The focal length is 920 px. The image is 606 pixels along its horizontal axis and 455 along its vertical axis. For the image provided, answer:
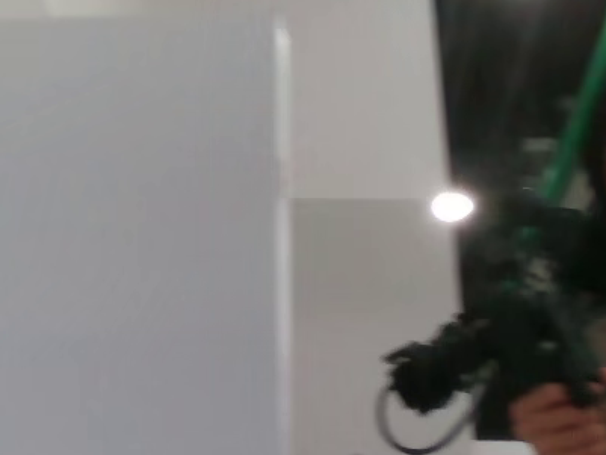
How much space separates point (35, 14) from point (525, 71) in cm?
322.0

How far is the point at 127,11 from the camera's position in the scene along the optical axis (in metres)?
2.16

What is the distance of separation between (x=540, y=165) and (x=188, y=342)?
4.27 meters

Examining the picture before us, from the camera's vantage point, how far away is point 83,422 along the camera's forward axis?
81.2 centimetres

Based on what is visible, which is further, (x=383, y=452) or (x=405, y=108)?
(x=405, y=108)

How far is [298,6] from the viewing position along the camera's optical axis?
2.28m

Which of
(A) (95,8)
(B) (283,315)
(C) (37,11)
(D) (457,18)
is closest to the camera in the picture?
(B) (283,315)

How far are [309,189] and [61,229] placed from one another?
115.7 cm

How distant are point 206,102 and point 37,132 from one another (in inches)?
7.11

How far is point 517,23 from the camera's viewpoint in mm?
4069

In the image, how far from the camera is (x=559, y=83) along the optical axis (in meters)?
4.36

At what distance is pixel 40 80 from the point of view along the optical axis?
3.265 ft

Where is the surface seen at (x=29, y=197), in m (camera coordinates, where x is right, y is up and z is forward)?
(-0.277, 0.031, 0.927)

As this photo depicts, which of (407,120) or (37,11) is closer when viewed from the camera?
(37,11)

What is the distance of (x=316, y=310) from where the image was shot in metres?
1.90

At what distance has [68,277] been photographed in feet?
2.89

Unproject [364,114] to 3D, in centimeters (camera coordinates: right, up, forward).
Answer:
(14.1, 26.0, 211.8)

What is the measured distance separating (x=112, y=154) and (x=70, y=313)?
17.7 centimetres

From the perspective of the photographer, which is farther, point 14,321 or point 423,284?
point 423,284

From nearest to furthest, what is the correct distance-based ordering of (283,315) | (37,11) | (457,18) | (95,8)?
(283,315) → (37,11) → (95,8) → (457,18)

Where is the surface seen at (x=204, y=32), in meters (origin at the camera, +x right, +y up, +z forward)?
(-0.107, 0.213, 1.010)

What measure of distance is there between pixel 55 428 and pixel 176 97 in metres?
0.36

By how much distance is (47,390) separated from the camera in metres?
0.83
